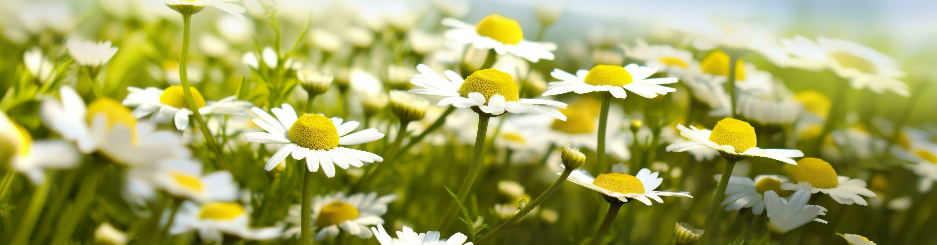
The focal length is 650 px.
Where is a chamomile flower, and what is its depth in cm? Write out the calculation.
Location: (481, 92)
Endpoints: (411, 79), (565, 107)
Size in pixels = sqrt((565 - 411)^2 + (107 - 79)^2) = 157 px
Physical size: about 2.5 cm
Distance from the camera = focal length * physical size / size in pixels = 650 * 2.5 / 157 = 10.4 cm
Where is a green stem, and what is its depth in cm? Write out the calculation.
Location: (188, 91)
Endpoints: (183, 14), (222, 168)
Size in pixels = sqrt((222 - 183)^2 + (168 - 14)^2) = 159 px
Physical size: about 2.5 cm
Distance from the camera = focal length * physical size / size in pixels = 650 * 2.5 / 159 = 10.2 cm
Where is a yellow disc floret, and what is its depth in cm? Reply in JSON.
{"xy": [490, 84], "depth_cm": 10.1}
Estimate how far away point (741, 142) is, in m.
0.10
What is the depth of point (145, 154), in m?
0.07
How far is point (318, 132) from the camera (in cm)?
9.4
